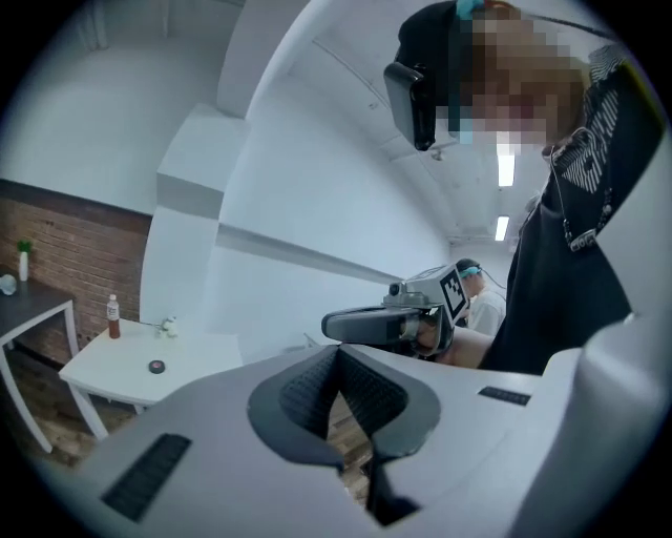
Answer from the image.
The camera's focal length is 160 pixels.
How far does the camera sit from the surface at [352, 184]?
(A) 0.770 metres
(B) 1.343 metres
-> B
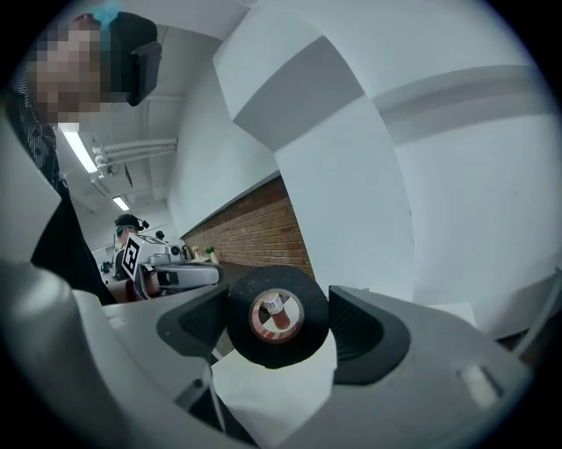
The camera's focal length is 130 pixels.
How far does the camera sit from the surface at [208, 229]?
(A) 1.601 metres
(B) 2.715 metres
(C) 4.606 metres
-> A
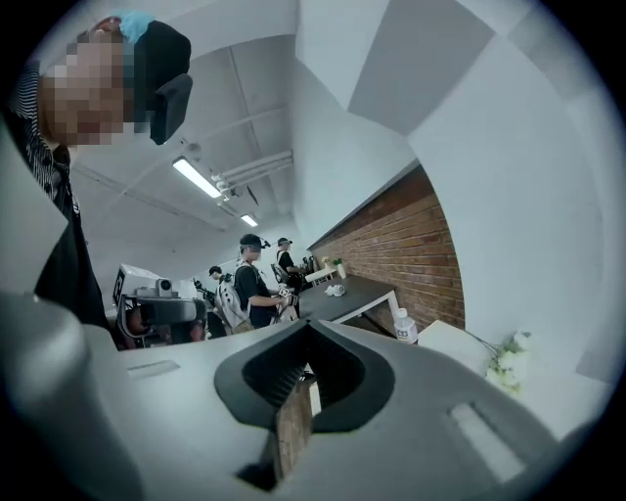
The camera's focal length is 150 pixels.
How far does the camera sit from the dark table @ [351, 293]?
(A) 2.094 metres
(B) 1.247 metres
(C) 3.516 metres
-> B
